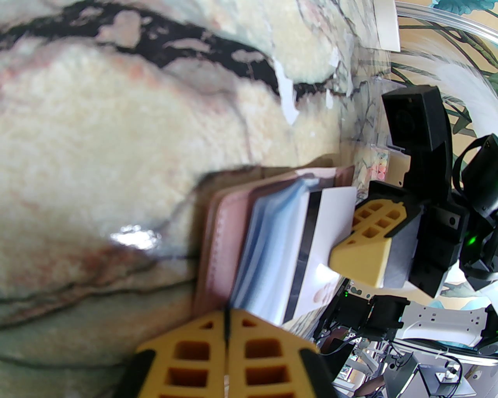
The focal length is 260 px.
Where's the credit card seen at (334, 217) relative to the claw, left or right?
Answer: Right, as far as I can tell.
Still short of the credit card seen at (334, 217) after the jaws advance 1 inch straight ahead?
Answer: Yes
